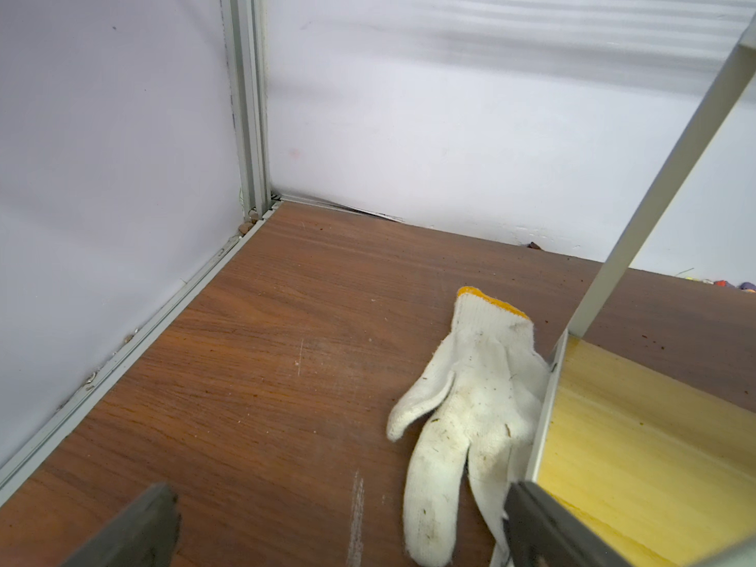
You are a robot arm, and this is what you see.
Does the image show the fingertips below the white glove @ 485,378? yes
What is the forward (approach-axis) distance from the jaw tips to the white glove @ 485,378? 12.7 cm
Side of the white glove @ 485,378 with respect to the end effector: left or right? right
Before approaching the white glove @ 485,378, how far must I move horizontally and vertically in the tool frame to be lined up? 10.1 cm right, then 6.0 cm down
